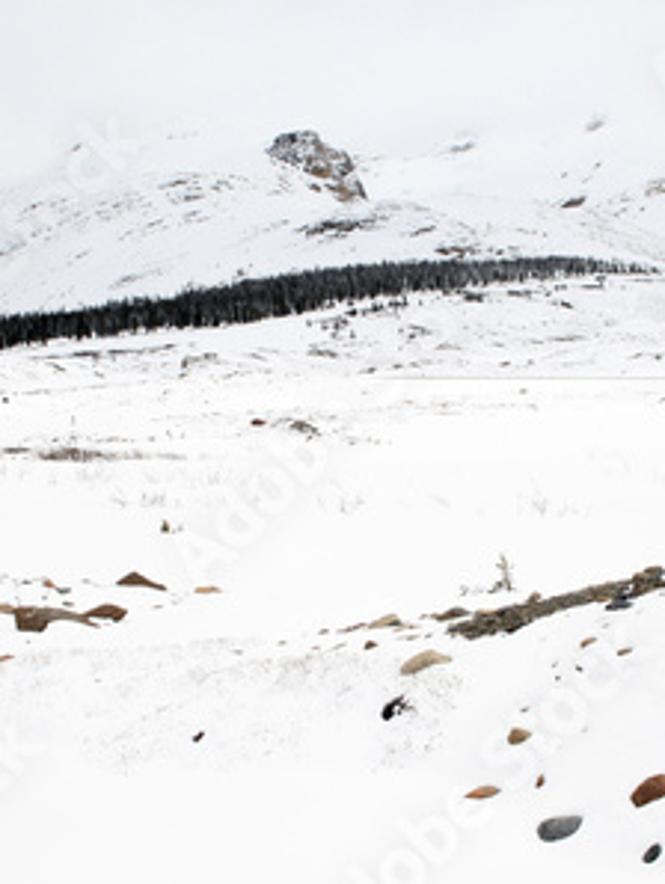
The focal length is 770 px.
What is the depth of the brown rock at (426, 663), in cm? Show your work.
Opposite edges: (400, 674), (450, 656)
Actual size ~ 38.1 cm
Apparent size = sqrt((450 - 400)**2 + (674 - 656)**2) = 53 px
Depth = focal length * actual size / apparent size = 770 * 38.1 / 53 = 553.5 cm
